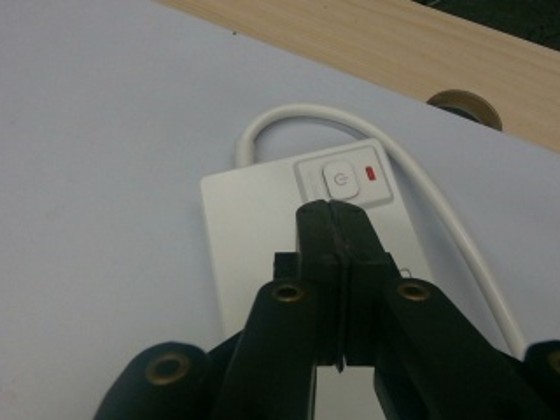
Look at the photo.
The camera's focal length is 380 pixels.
(1) The spot at (146, 282) is how far from the camera?
Solution: 17.7 centimeters
(2) What depth does the camera see the white plastic power strip at (258, 217) at?
Solution: 15.9 centimeters
(3) Checking: how far is the spot at (511, 300) from my camera right now?
Solution: 16.6 centimeters
(4) I need to know which of the spot at (259, 350) and the spot at (58, 389) is farther from the camera.
Solution: The spot at (58, 389)
(5) Can you measure the white plastic power strip at (258, 217) to the spot at (146, 282)?
Solution: 6.3 centimeters
(6) Quick one: depth of the spot at (403, 195)?
Solution: 18.3 centimeters
(7) What is the depth value of the spot at (102, 165)?
Solution: 20.0 centimeters
